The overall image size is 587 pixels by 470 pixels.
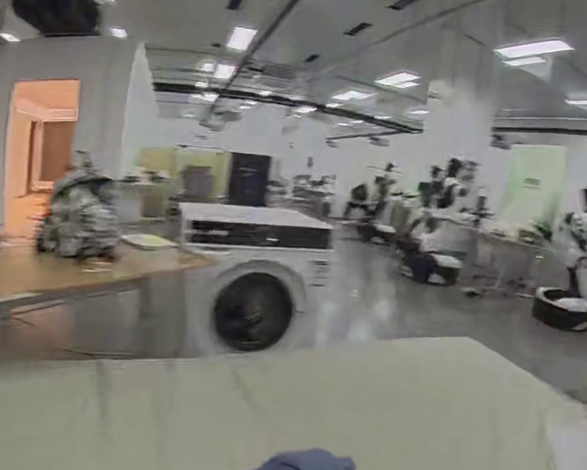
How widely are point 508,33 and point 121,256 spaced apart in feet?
27.967

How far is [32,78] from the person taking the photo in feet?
16.191

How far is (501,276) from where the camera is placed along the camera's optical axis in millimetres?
4423

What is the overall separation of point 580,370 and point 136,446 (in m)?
3.349

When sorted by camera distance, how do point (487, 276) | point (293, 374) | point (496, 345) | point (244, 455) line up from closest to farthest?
point (244, 455)
point (293, 374)
point (496, 345)
point (487, 276)

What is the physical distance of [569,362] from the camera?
256.0cm

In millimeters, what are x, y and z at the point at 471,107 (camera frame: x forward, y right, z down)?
(6458, 3238, -2486)

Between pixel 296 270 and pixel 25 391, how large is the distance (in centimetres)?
106.4

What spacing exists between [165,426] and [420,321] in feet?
9.601

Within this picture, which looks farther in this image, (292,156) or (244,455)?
(292,156)

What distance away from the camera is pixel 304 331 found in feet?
5.194

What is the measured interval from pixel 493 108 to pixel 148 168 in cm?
663.4

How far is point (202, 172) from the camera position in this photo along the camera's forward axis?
17.537ft

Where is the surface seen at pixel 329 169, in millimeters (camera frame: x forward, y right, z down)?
(8118, 744, -1409)

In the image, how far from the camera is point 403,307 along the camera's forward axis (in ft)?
11.399

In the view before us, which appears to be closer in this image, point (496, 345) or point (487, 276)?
point (496, 345)

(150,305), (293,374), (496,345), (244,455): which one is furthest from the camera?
(496,345)

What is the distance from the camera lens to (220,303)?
145.9 cm

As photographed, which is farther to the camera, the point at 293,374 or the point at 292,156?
the point at 292,156

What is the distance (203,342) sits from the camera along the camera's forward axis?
1446mm

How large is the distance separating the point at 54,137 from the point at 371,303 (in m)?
5.465

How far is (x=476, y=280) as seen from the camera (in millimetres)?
4859

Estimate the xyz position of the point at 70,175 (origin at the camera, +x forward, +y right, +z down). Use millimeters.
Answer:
(1073, -691, -211)
